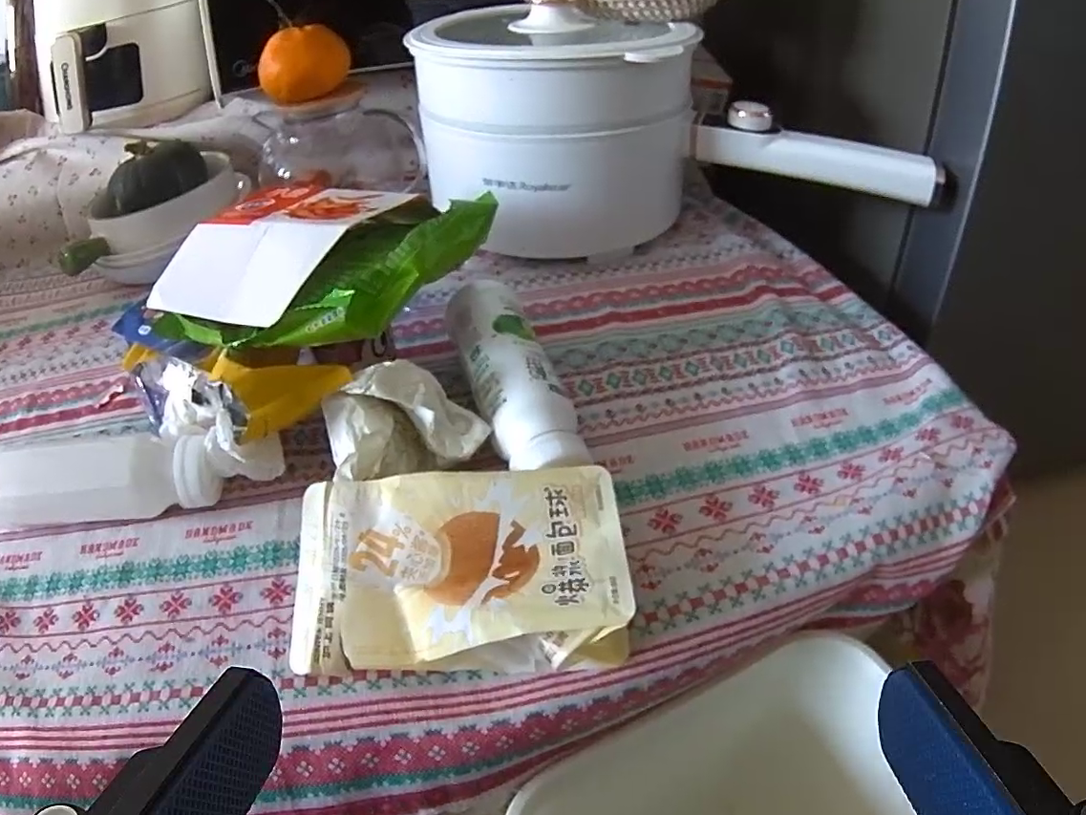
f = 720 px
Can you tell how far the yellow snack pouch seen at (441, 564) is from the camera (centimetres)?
31.4 centimetres.
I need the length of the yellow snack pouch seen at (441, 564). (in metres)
0.136 metres.
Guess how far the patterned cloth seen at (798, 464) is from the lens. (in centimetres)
39.7 centimetres.
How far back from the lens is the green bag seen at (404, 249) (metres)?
0.359 metres.
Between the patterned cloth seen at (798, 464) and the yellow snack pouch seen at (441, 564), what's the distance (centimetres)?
20.8 centimetres.
